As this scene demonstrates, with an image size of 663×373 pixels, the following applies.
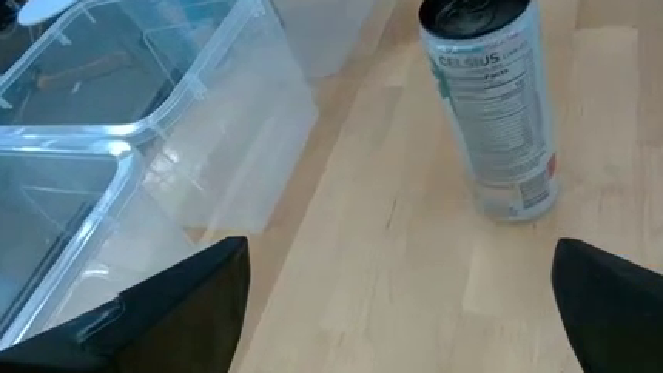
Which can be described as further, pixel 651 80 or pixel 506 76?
pixel 651 80

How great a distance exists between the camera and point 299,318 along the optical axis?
35.1 centimetres

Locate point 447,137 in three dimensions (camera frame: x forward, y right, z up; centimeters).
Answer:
(39.9, 9.3, 3.9)

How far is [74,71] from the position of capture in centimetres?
49.9

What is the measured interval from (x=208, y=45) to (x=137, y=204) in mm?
115

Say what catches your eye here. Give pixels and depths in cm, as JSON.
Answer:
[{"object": "dark-topped can", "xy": [491, 96], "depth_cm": 24.7}]

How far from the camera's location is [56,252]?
476 millimetres

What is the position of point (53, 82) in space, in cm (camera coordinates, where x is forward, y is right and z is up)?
(48.1, -26.8, 10.0)

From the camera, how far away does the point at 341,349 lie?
1.069 feet

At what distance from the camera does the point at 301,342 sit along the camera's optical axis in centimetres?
34.0

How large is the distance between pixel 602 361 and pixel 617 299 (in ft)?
0.043

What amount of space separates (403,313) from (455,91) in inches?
5.86

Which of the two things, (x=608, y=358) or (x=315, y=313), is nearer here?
(x=608, y=358)

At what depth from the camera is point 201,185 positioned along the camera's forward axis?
35.1 cm

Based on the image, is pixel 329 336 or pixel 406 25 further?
pixel 406 25

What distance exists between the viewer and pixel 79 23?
0.498 m

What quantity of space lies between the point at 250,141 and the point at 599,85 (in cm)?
27.1

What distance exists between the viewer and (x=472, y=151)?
286 mm
